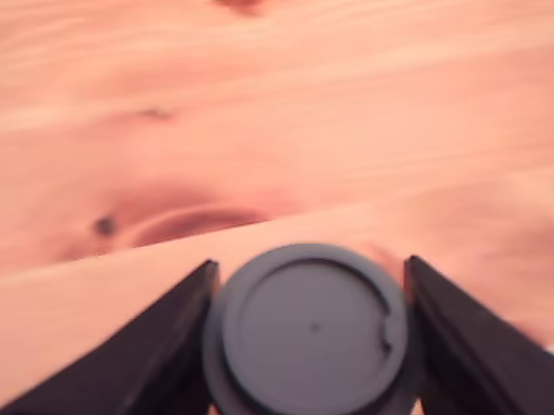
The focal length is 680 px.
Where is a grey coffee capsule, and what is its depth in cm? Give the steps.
Pixel: (313, 343)
Endpoints: (209, 386), (408, 332)
Size in pixels = sqrt((408 - 209)^2 + (386 - 332)^2) = 206 px
Real size: about 3.0 cm
Depth = focal length * real size / size in pixels = 680 * 3.0 / 206 = 9.9 cm
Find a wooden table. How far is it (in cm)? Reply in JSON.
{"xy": [292, 18], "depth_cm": 25.0}
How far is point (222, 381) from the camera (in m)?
0.098
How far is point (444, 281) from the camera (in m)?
0.118
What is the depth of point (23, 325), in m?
0.160
